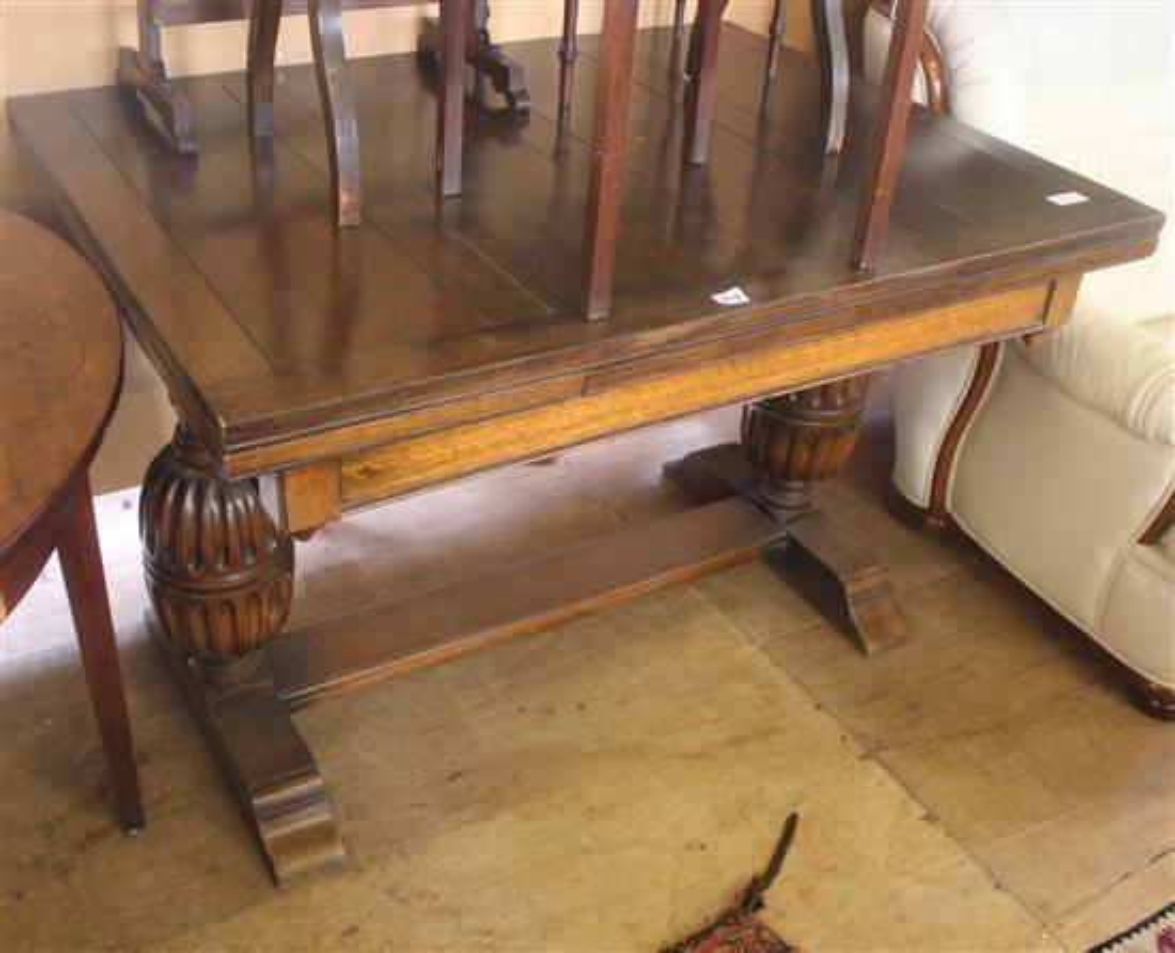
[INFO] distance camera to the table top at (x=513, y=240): 2.32 meters.
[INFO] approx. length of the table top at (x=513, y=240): 1.22 meters.
